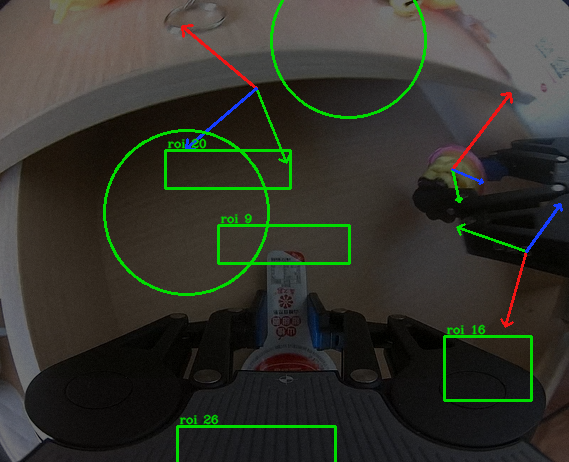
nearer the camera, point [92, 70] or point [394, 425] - point [394, 425]
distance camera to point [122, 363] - 2 inches
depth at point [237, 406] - 2 inches
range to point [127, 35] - 4 inches
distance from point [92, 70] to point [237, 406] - 6 inches
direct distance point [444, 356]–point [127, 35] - 9 inches
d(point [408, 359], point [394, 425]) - 1 inch
